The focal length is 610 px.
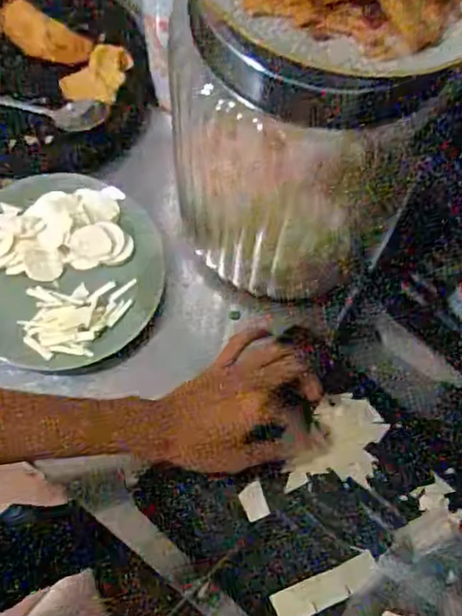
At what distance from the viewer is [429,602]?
0.476 meters

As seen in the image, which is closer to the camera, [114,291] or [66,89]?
[114,291]

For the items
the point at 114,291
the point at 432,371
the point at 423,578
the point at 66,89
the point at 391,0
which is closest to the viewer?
the point at 391,0

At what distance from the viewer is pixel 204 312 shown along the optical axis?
0.633 meters

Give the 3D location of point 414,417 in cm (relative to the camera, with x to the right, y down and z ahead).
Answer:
(17.2, 10.3, 55.4)

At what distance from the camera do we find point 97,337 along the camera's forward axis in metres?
0.588

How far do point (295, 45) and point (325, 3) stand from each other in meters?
0.028

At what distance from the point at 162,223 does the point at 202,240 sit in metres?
0.048

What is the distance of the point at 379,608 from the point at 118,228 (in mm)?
433

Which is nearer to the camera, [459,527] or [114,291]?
[459,527]

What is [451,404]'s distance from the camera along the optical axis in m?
0.550

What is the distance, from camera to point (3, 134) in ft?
2.265

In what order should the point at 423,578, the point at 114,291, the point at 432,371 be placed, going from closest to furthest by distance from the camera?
the point at 423,578 → the point at 432,371 → the point at 114,291

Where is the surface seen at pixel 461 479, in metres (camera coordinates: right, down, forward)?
(0.210, 0.156, 0.530)

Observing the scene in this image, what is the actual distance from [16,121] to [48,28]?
0.118 m

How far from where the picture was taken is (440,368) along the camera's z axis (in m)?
0.555

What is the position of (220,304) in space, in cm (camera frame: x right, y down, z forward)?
(-1.1, -0.2, 63.0)

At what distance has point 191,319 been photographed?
25.00 inches

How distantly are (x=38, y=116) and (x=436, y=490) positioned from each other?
570 millimetres

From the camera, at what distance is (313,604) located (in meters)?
0.488

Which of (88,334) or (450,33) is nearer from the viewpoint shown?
(450,33)

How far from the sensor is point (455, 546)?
501 mm

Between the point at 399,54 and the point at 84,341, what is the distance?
1.222 ft
